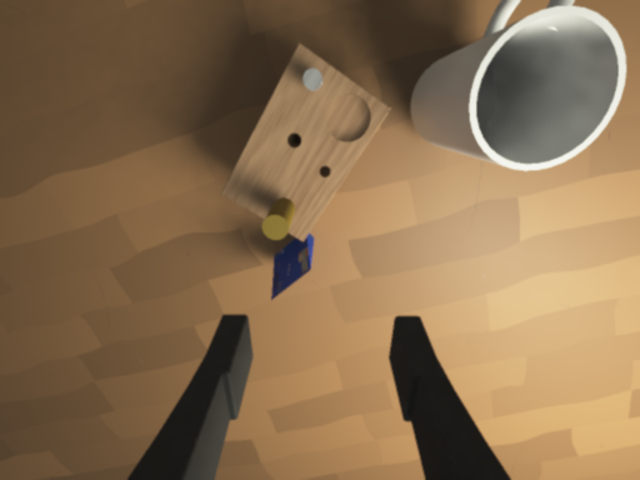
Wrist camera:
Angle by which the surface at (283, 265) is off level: 80 degrees
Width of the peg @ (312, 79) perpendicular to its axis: 1 centimeter
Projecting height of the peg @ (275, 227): 4 centimeters
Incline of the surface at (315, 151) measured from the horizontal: 0 degrees
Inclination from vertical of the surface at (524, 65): 0 degrees
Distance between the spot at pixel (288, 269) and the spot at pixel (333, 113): 13 centimeters
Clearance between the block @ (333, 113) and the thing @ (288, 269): 1 centimeter
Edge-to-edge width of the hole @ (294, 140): 1 centimeter
